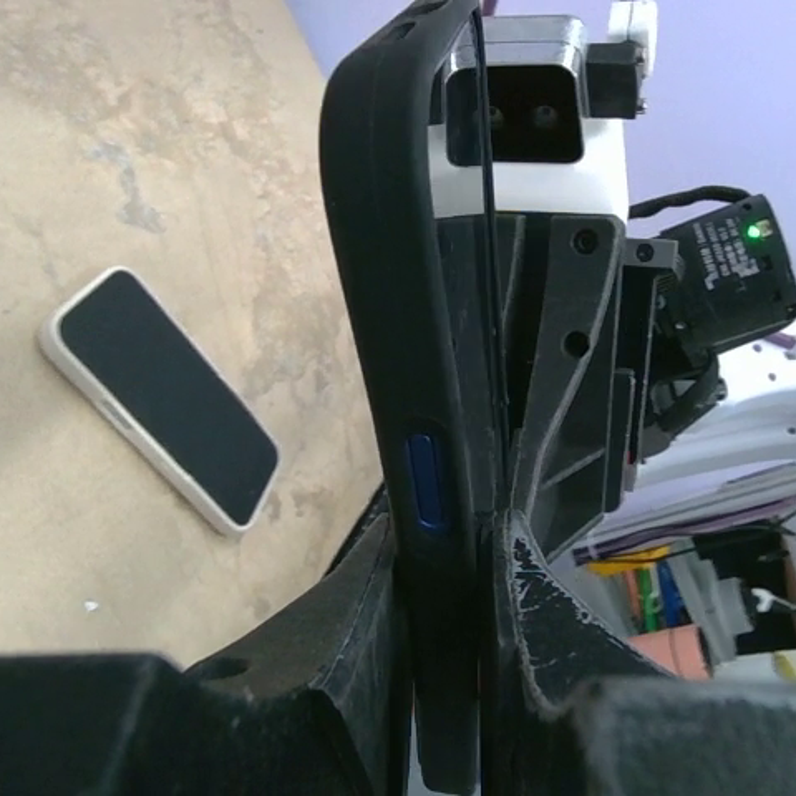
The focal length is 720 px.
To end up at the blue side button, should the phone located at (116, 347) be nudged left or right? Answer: right
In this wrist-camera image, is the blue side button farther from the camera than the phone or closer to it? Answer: closer
